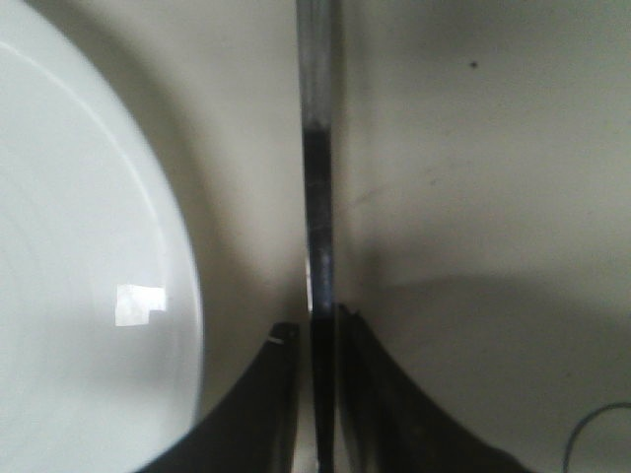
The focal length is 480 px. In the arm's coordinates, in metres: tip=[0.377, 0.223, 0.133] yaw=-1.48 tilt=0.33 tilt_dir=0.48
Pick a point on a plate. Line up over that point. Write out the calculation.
Plate: pixel (102, 312)
Going straight down, the gripper lands at: (327, 351)
Gap right in the picture ~ -0.056 m
Gap up in the picture ~ 0.011 m
Picture right, in the arm's axes = (cos(yaw), sin(yaw)) = (cos(-1.48), sin(-1.48)) = (0.091, -0.996)
Picture up, in the arm's axes = (-sin(yaw), cos(yaw)) = (0.996, 0.091)
Move = gap right * picture right + gap up * picture up = -0.056 * (0.091, -0.996) + 0.011 * (0.996, 0.091) = (0.006, 0.057) m
New position = tip + move = (0.377, 0.223) + (0.006, 0.057) = (0.383, 0.280) m
Length of the move = sqrt(0.006**2 + 0.057**2) = 0.057 m
Lined up before moving (within 0.02 m)? 0.057 >= 0.02, so no
